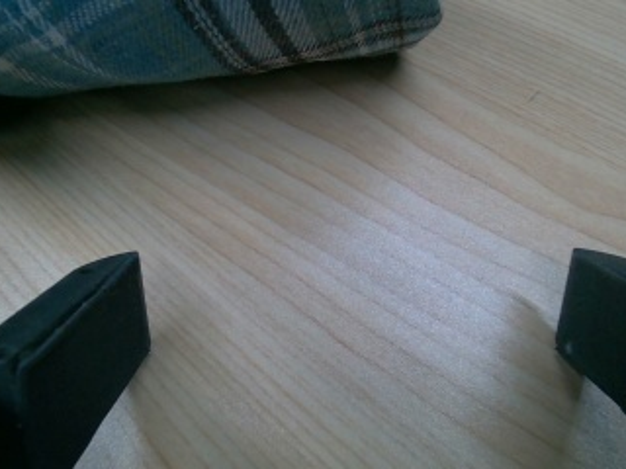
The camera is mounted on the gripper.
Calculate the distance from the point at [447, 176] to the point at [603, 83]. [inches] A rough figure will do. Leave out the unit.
3

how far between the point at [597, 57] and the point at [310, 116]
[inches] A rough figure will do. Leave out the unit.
5

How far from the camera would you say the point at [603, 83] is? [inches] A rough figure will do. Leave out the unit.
6

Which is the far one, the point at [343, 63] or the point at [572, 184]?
point at [343, 63]

